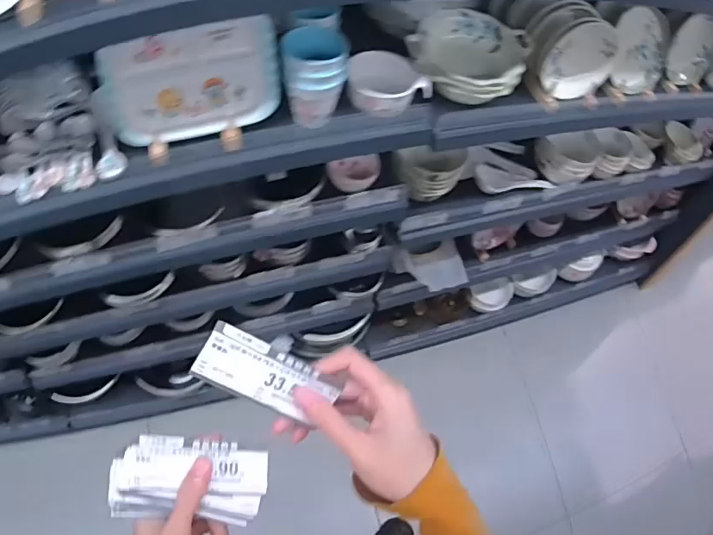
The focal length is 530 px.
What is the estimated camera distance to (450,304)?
63.86 inches

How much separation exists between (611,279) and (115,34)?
1.786 meters

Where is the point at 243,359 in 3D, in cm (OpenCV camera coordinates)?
(-7.1, 5.8, 32.7)

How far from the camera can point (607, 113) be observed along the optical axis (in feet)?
3.081

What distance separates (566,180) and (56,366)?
4.307 feet

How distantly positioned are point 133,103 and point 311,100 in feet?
0.815

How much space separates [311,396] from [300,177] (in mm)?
658

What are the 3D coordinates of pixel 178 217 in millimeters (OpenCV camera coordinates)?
(-303, -89, 872)

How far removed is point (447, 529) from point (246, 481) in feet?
0.510

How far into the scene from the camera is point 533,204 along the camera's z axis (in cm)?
116.8

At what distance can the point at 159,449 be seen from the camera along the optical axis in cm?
33.7

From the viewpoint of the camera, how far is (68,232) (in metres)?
0.802

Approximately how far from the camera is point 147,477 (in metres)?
0.330

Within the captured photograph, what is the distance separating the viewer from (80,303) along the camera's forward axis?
0.933m

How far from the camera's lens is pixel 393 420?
1.100 feet

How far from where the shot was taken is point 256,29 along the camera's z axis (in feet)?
2.076

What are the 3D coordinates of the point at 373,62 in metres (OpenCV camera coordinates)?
(0.037, -0.310, 0.767)
